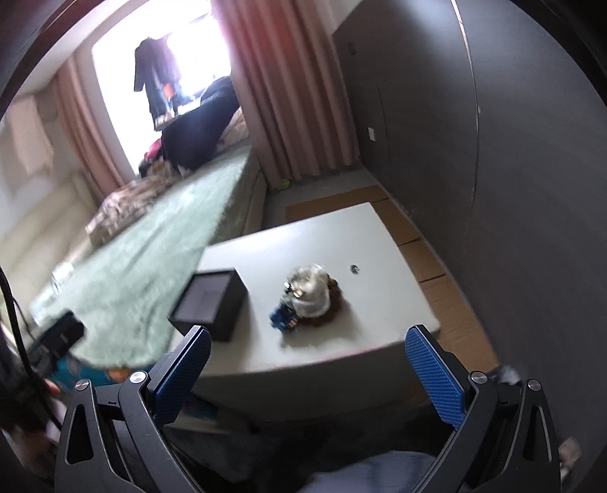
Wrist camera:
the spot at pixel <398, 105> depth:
821 mm
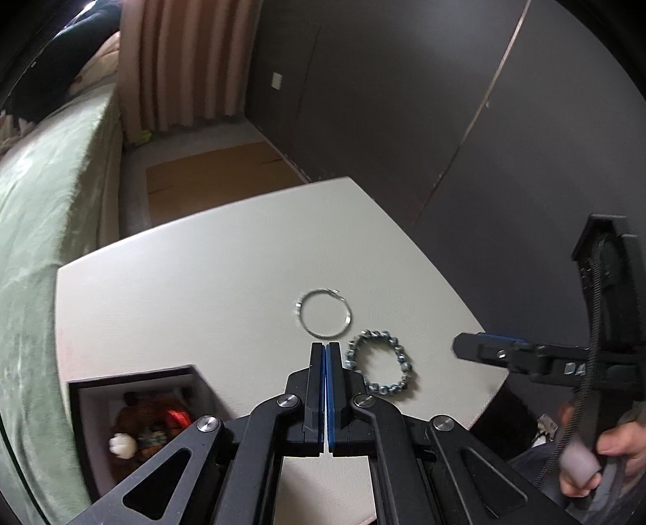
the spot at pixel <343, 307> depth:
247 mm
